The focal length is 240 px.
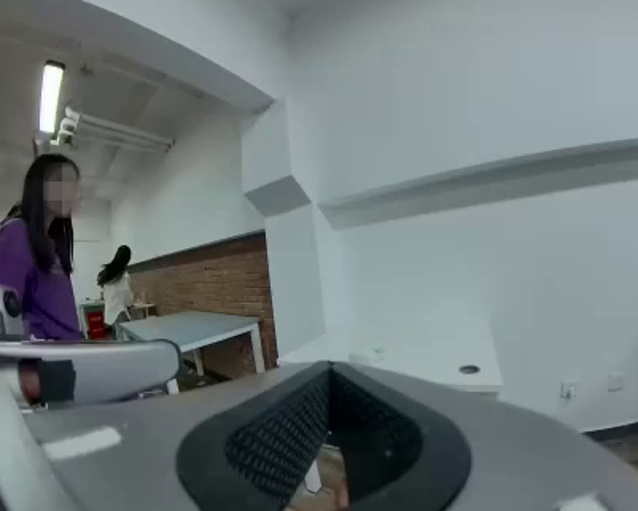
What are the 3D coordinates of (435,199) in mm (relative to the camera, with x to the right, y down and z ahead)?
(582, -278, 1110)

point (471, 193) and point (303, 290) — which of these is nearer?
point (471, 193)

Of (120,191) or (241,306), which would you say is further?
(120,191)

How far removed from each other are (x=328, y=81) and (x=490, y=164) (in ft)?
3.415

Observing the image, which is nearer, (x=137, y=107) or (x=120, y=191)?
(x=137, y=107)

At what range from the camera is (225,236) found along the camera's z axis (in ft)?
6.177

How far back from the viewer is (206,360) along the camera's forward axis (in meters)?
2.334

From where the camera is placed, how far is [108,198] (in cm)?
460.2

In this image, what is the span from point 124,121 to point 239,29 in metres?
2.607

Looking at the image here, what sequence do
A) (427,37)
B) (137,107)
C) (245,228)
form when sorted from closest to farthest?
(427,37)
(245,228)
(137,107)

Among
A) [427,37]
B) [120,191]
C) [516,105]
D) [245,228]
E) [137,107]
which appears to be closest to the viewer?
[516,105]

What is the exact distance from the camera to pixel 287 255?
140.7 cm

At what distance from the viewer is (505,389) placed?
35.74 inches

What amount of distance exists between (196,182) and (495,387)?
2.605 m

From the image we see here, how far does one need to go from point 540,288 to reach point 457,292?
0.389 m

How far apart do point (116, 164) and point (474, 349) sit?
5.168 m

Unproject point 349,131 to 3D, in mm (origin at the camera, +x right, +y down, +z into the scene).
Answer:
(159, -668, 1195)

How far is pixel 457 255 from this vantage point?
3.466 ft

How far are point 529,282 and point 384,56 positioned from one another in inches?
54.19

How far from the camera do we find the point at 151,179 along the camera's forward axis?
9.760 ft

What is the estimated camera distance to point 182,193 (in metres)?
2.369

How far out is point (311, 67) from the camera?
133.6cm

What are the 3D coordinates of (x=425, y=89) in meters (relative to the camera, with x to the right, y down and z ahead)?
(0.511, -0.800, 0.955)
